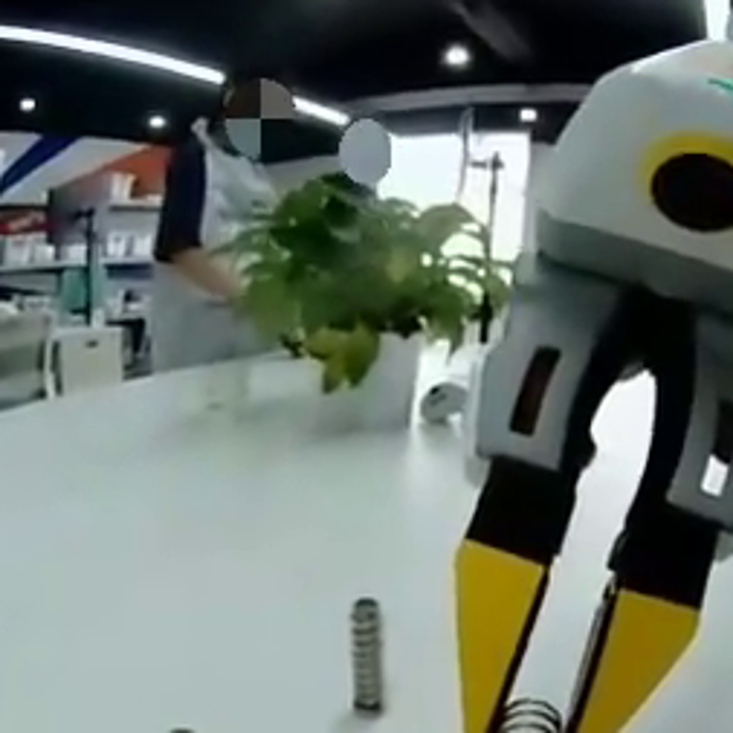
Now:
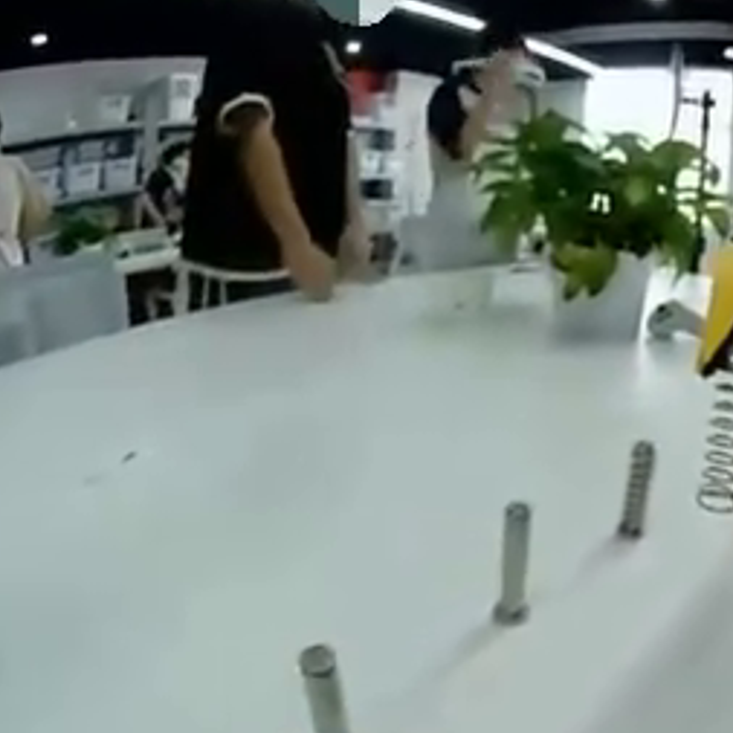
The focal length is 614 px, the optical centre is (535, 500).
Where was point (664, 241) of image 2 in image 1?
[434, 316]
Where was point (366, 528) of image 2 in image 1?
[64, 725]
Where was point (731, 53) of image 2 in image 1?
[527, 115]
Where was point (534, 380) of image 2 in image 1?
[283, 494]
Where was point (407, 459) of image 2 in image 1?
[122, 618]
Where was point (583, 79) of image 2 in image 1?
[379, 149]
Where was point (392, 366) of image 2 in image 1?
[133, 487]
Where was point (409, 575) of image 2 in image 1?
out of view
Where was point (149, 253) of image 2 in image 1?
out of view
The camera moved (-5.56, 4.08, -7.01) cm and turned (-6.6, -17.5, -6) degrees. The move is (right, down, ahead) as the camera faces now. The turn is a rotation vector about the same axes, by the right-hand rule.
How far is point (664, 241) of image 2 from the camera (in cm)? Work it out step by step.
In image 1: (434, 316)
Lens distortion: too large to triangulate
Depth by eye ≈ 78.8 cm
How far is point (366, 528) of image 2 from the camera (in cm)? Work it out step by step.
In image 1: (64, 725)
Lens distortion: too large to triangulate
Depth by eye ≈ 34.7 cm
